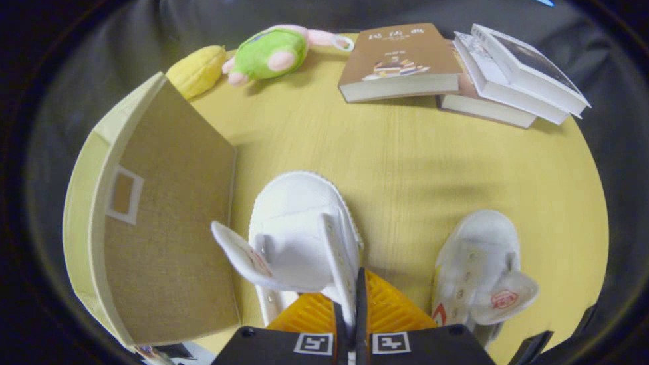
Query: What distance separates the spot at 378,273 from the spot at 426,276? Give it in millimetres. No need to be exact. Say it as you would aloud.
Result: Fifty millimetres.
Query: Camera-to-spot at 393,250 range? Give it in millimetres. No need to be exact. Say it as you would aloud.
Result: Two hundred two millimetres.
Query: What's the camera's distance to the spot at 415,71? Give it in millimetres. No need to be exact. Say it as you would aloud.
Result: Two hundred nineteen millimetres.
